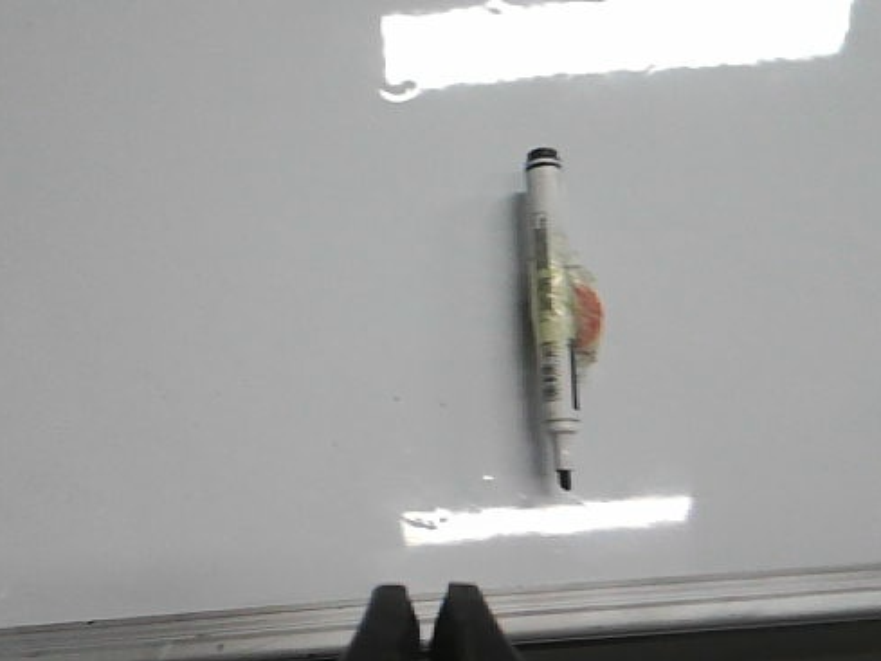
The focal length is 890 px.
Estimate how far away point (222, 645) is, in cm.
33.4
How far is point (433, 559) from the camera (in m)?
0.349
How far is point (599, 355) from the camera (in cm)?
36.6
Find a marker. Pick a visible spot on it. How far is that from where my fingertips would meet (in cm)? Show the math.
Where the fingertips would meet: pixel (422, 648), depth ≈ 11.6 cm
Marker: pixel (552, 289), depth ≈ 34.3 cm
Forward = object depth − fingertip depth = 34.3 − 11.6 = 22.7 cm
Right of the fingertips ≈ 4.9 cm
Down from the fingertips ≈ -7.5 cm
Total distance = √(forward² + right² + down²) = √(22.7² + 4.9² + (-7.5)²) = 24.4 cm
